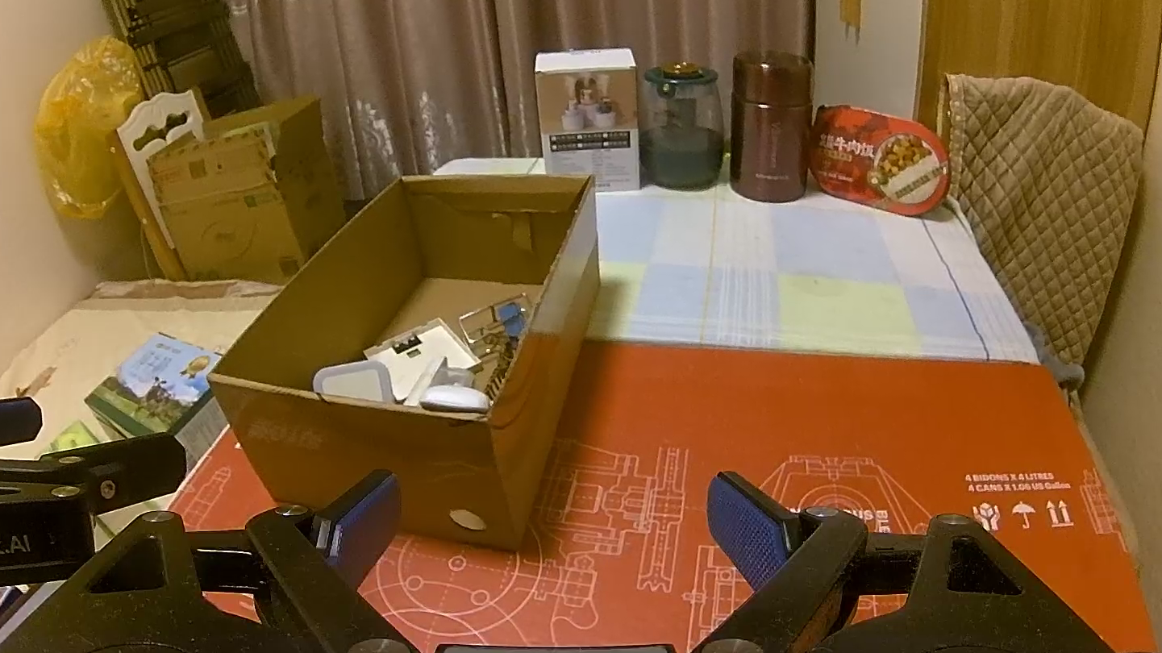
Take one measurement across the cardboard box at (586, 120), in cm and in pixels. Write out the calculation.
Real span ≈ 13.0 cm
Edge pixels: (540, 123), (636, 118)
Apparent span = sqrt((636 - 540)^2 + (123 - 118)^2) = 96 px
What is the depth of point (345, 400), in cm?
33.8
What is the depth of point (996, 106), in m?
0.668
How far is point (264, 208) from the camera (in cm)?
125.0
